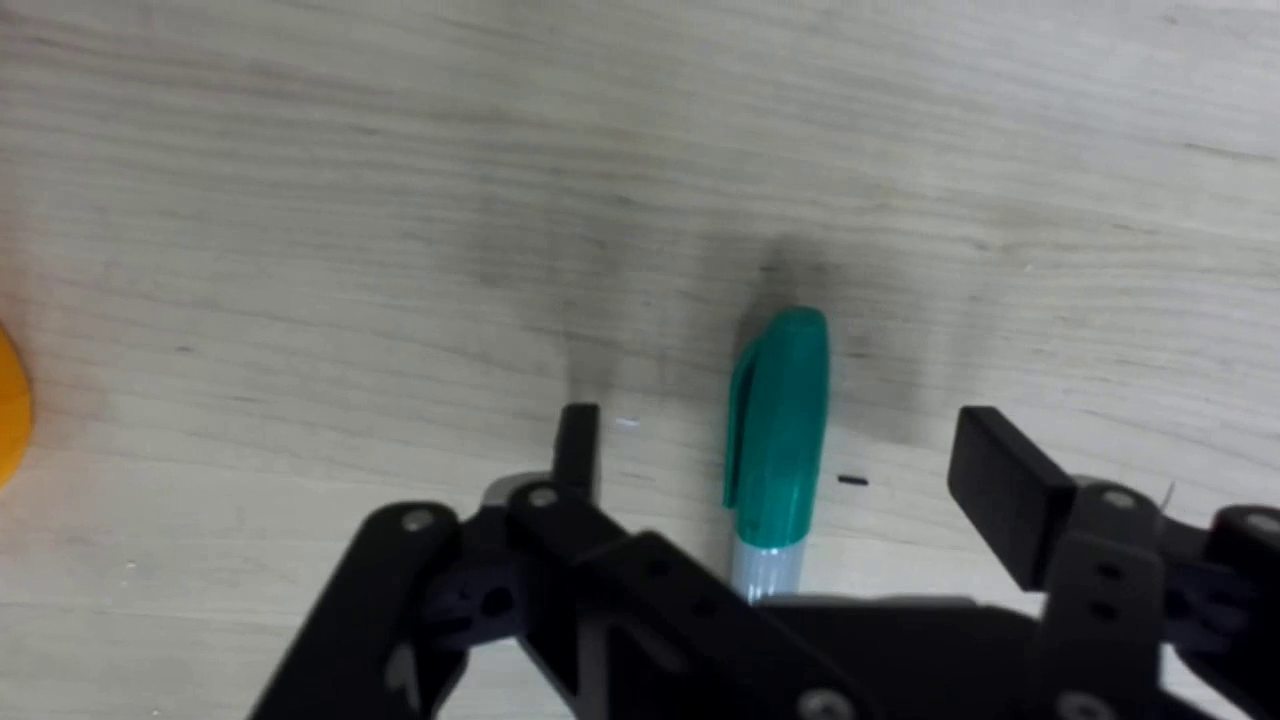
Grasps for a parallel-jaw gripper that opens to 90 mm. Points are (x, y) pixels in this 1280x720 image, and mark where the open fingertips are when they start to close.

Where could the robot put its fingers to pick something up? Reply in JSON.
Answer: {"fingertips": [[678, 446], [851, 444]]}

